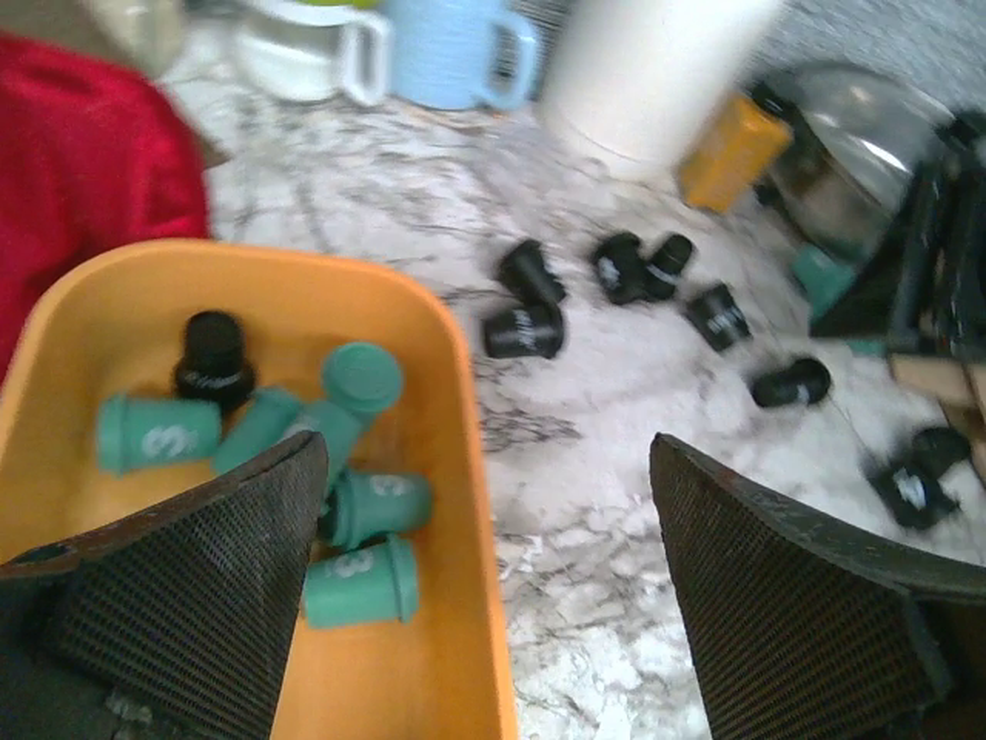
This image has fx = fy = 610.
The yellow bottle stays where it is. Does the orange storage basket at column 425, row 679 need to be moved left or right to reach it?
Right.

To head to the yellow bottle, should the orange storage basket at column 425, row 679 move down or up in the image?
Up.

To end up at the orange storage basket at column 425, row 679, does the yellow bottle have to move farther from the camera or closer to it?
Closer.

